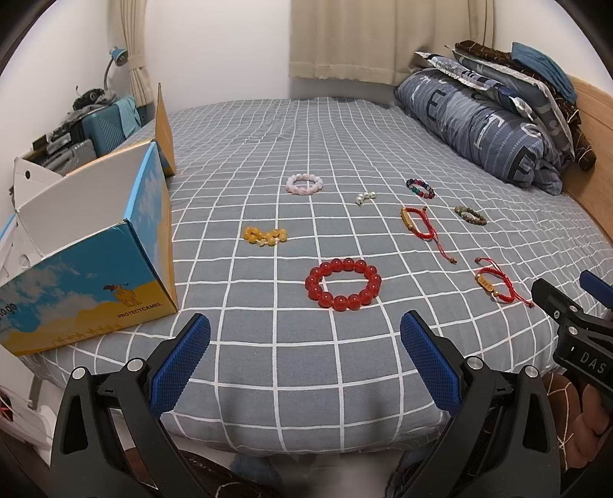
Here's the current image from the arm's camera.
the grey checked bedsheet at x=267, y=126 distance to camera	81 cm
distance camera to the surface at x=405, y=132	84 cm
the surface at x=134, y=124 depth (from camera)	91 cm
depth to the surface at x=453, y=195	40 cm
